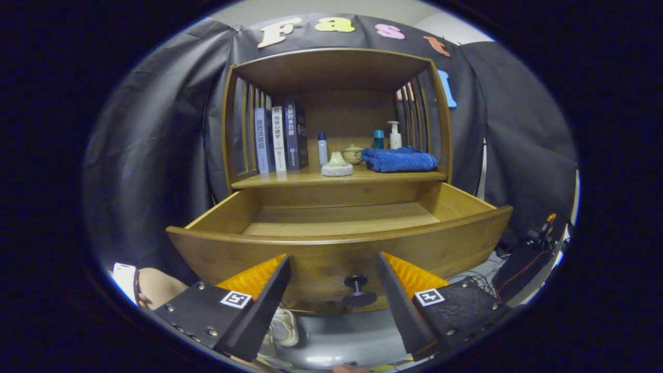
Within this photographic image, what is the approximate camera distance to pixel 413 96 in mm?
429

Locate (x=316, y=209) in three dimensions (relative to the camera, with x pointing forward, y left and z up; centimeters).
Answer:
(47.5, 5.2, -5.1)

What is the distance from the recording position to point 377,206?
1.546 feet

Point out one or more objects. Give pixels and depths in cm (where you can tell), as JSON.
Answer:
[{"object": "pump bottle", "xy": [395, 134], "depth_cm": 56.8}, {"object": "folded blue towel", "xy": [398, 159], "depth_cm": 37.8}, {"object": "smartphone", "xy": [139, 285]}, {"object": "countertop", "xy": [290, 178], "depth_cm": 37.5}, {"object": "small bottle", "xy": [322, 147], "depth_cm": 57.0}, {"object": "small lidded jar", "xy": [352, 154], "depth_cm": 56.2}]

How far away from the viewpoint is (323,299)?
17.7 centimetres

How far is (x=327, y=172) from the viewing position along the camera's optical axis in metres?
0.377

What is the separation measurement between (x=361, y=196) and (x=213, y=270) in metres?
0.414

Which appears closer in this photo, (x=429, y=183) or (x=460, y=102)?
(x=429, y=183)

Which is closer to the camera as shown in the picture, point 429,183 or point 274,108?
point 429,183

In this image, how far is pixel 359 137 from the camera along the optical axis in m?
0.657

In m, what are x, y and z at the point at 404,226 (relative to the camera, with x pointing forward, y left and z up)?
(0.363, -0.161, -0.086)

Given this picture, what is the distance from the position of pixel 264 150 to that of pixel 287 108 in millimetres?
176

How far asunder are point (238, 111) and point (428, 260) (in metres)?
0.832

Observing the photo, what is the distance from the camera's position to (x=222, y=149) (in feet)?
1.045

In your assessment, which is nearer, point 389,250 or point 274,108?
point 389,250

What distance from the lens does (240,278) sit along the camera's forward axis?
9.4 centimetres

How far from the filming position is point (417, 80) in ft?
1.225

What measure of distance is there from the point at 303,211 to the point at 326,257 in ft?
1.066
